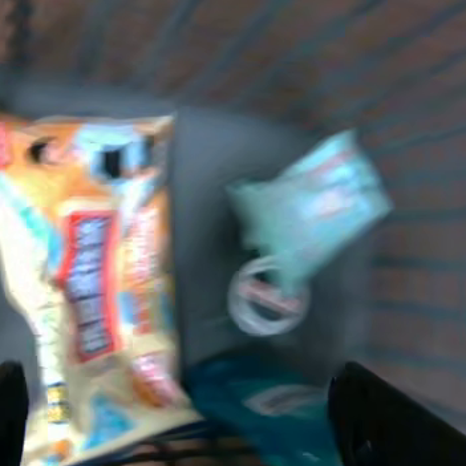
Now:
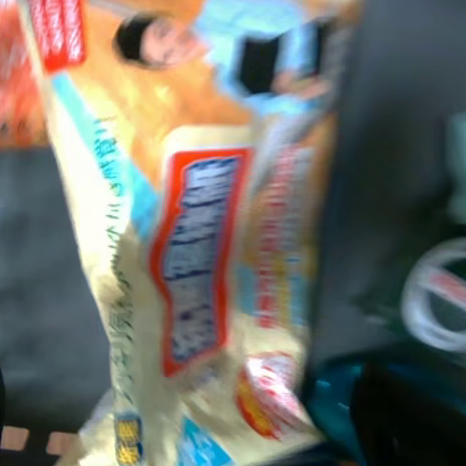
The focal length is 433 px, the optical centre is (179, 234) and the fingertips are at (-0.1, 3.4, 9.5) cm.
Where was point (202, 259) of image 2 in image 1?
[95, 284]
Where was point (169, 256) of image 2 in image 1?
[73, 282]
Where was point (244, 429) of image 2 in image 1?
[139, 403]
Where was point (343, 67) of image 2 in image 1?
[166, 160]
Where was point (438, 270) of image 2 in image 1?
[246, 282]
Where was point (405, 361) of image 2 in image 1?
[250, 352]
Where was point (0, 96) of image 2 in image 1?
out of view
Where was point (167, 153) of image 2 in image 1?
[65, 213]
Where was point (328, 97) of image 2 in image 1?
[160, 178]
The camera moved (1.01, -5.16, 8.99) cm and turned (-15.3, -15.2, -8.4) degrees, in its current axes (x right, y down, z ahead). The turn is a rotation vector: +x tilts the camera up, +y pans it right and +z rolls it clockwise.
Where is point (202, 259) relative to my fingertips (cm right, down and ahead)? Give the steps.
Match in image 1: (95, 284)
Lens distortion: small
With the camera's turn undone = (95, 284) rotated by (15.3, 15.2, 8.4) degrees = (213, 163)
Parallax in y = 163 - 259 = -96 px
Pixels from centre = 163 - 234 = -71 px
Depth = (focal length · move down - pixels from centre · move ahead) / parallax = (433 · (-5.16) - (-71) · 8.99) / (-96) = (-2234.28 - (-638.29)) / (-96) = -1595.99 / (-96) = 16.6 cm
Right of the camera = (x - centre x) · depth / focal length = (202 - 179) · 16.6 / 433 = 0.9 cm
Down from the camera = (y - centre y) · depth / focal length = (259 - 234) · 16.6 / 433 = 1.0 cm
From the fingertips = (right, down, depth) - fingertips = (0.9, 1.0, 16.6) - (-0.1, 3.4, 9.5) = (1.0, -2.4, 7.1) cm
Is that point where the fingertips would close? no
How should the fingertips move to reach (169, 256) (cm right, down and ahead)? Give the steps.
Match in image 1: (73, 282)
Lens distortion: small
With the camera's turn undone = (73, 282) rotated by (15.3, 15.2, 8.4) degrees = (193, 158)
Parallax in y = 158 - 256 = -98 px
Pixels from centre = 158 - 234 = -76 px
Depth = (focal length · move down - pixels from centre · move ahead) / parallax = (433 · (-5.16) - (-76) · 8.99) / (-98) = (-2234.28 - (-683.24)) / (-98) = -1551.04 / (-98) = 15.8 cm
Right of the camera = (x - centre x) · depth / focal length = (169 - 179) · 15.8 / 433 = -0.4 cm
Down from the camera = (y - centre y) · depth / focal length = (256 - 234) · 15.8 / 433 = 0.8 cm
From the fingertips = (right, down, depth) - fingertips = (-0.4, 0.8, 15.8) - (-0.1, 3.4, 9.5) = (-0.3, -2.6, 6.3) cm
Is that point where the fingertips would close? no
